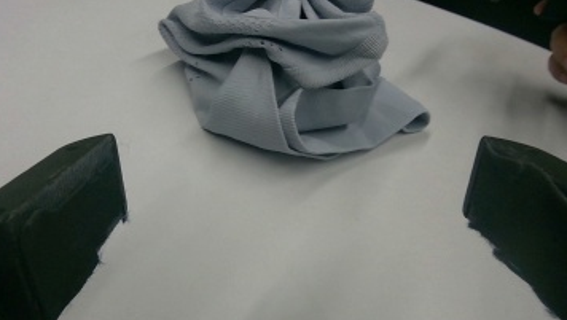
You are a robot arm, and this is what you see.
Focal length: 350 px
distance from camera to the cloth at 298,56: 7.7 inches.
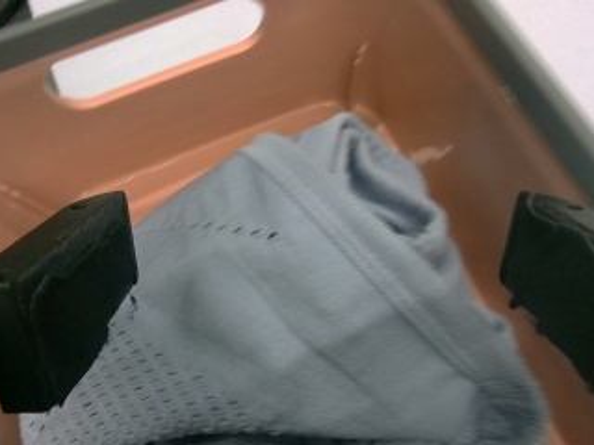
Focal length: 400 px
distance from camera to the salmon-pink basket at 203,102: 7.4 inches.
